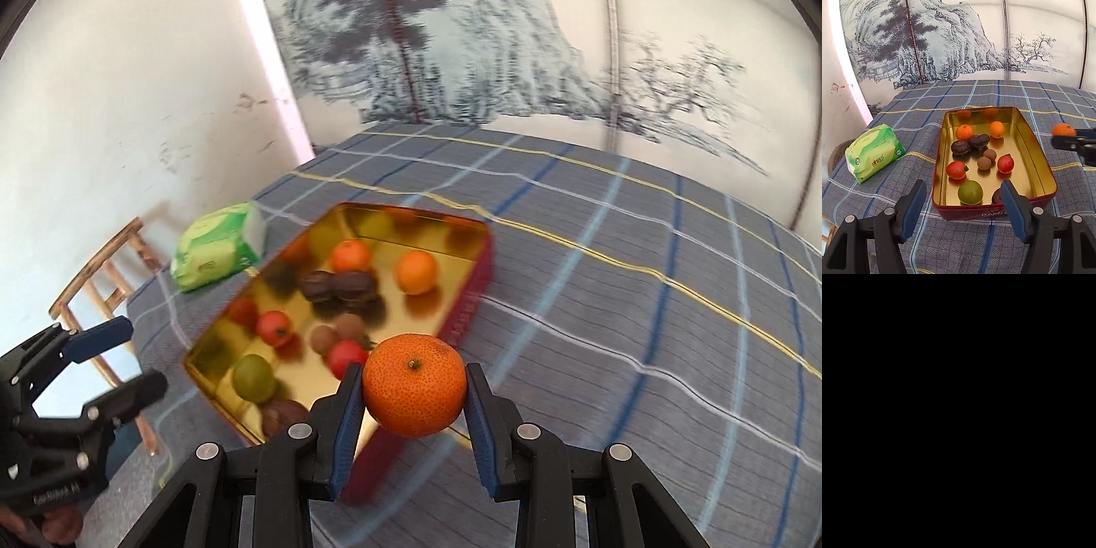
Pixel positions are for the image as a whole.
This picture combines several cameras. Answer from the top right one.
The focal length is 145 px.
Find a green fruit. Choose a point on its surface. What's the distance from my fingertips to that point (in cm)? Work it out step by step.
Where the fingertips would meet: at (963, 183), depth ≈ 13.1 cm
Green fruit: at (970, 192), depth ≈ 19.9 cm
Ahead = object depth − fingertip depth = 19.9 − 13.1 = 6.8 cm
Right of the fingertips ≈ 1.1 cm
Down from the fingertips ≈ 3.3 cm
Straight-line distance = √(ahead² + right² + down²) = √(6.8² + 1.1² + 3.3²) = 7.6 cm
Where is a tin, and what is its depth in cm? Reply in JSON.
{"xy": [1032, 135], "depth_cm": 25.3}
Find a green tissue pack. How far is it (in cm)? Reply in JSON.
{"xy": [876, 153], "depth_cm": 26.1}
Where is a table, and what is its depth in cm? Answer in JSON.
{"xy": [1069, 107], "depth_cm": 40.9}
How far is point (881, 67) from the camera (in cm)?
69.1
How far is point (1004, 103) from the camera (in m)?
0.450
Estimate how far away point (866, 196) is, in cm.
22.0
